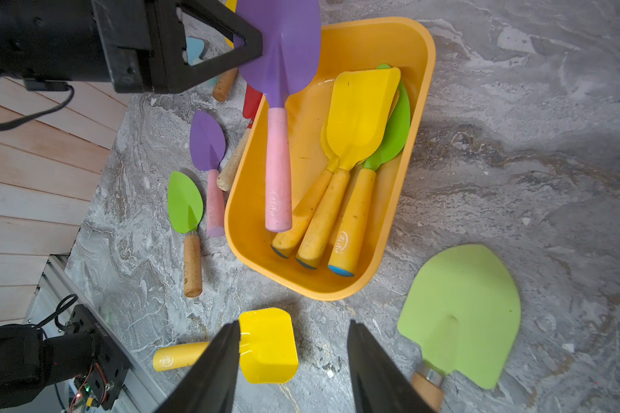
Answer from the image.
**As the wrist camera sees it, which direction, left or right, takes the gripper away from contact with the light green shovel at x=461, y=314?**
left

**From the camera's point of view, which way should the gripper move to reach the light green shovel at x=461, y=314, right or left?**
right

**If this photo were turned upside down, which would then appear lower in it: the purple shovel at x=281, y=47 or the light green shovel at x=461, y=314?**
the purple shovel

